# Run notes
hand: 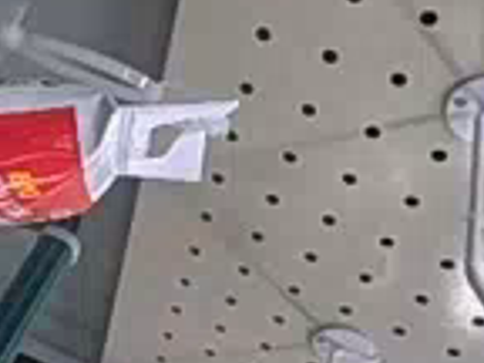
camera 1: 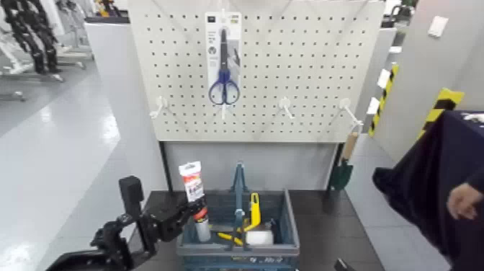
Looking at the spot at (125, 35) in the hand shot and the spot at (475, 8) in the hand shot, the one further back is the spot at (125, 35) in the hand shot.
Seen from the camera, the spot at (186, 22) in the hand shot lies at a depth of 32 cm.
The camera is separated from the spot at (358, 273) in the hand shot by 39 cm.
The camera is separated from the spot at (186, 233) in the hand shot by 41 cm.
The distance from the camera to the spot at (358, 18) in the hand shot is 30 cm.
